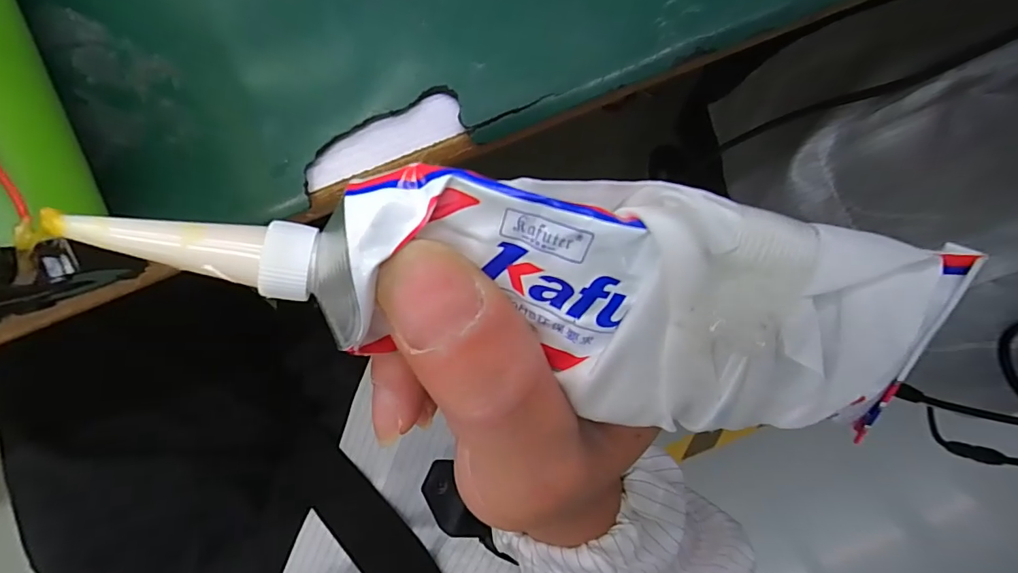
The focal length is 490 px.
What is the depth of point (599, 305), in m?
0.08
